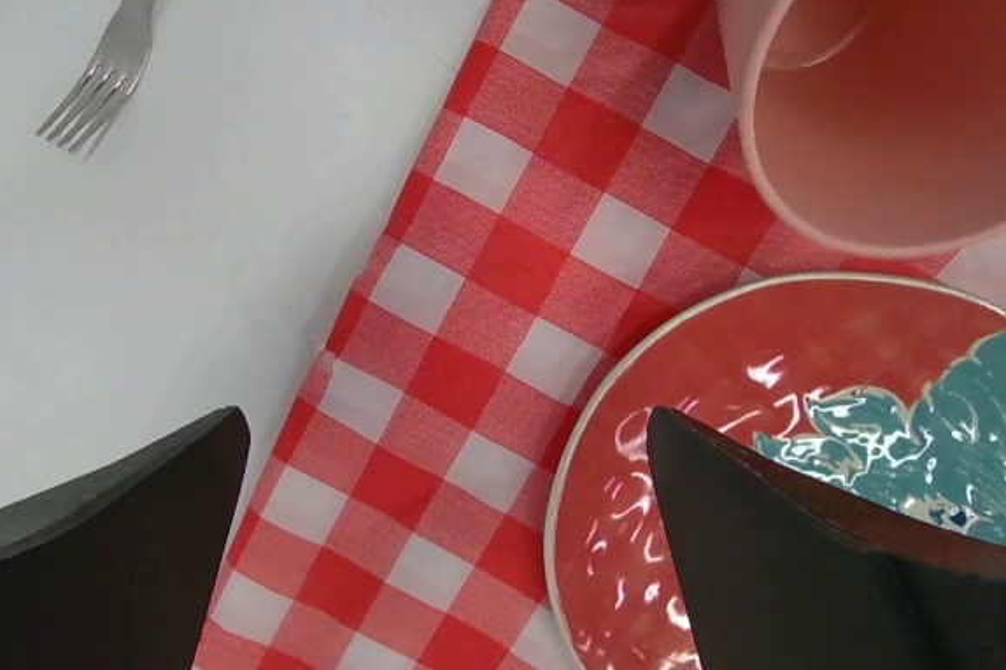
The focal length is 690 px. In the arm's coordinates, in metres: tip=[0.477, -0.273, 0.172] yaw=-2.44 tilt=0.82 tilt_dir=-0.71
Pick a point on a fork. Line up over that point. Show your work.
Fork: at (106, 86)
Spot straight below the gripper: (484, 376)
Error right in the image ≈ -0.168 m
Error up in the image ≈ 0.128 m
Image right, in the arm's axes = (cos(yaw), sin(yaw)) = (cos(-2.44), sin(-2.44)) = (-0.764, -0.645)
Image up, in the arm's axes = (-sin(yaw), cos(yaw)) = (0.645, -0.764)
Move = error right * image right + error up * image up = -0.168 * (-0.764, -0.645) + 0.128 * (0.645, -0.764) = (0.211, 0.011) m
New position = tip + move = (0.477, -0.273) + (0.211, 0.011) = (0.688, -0.262) m
Distance to move = sqrt(0.211^2 + 0.011^2) = 0.211 m
Already lined up (within 0.02 m)? 0.211 >= 0.02, so no
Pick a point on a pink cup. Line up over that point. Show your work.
Pink cup: at (864, 18)
Spot straight below the gripper: (484, 376)
Error right in the image ≈ 0.141 m
Error up in the image ≈ 0.136 m
Image right, in the arm's axes = (cos(yaw), sin(yaw)) = (cos(-2.44), sin(-2.44)) = (-0.764, -0.645)
Image up, in the arm's axes = (-sin(yaw), cos(yaw)) = (0.645, -0.764)
Move = error right * image right + error up * image up = 0.141 * (-0.764, -0.645) + 0.136 * (0.645, -0.764) = (-0.020, -0.195) m
New position = tip + move = (0.477, -0.273) + (-0.020, -0.195) = (0.457, -0.468) m
Distance to move = sqrt((-0.020)^2 + (-0.195)^2) = 0.196 m
Already lined up (within 0.02 m)? 0.196 >= 0.02, so no
